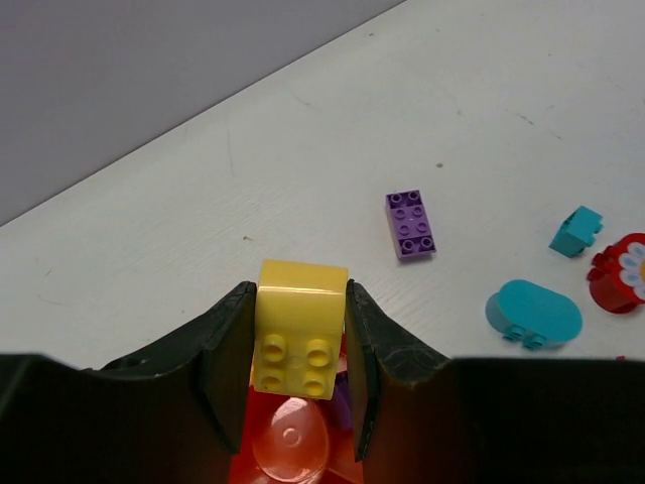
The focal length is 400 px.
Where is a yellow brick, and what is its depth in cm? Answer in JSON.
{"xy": [300, 296], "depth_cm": 13.6}
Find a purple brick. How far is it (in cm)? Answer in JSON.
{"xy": [406, 211], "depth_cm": 35.9}
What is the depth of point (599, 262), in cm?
33.6
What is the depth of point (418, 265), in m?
0.358
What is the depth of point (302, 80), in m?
0.461
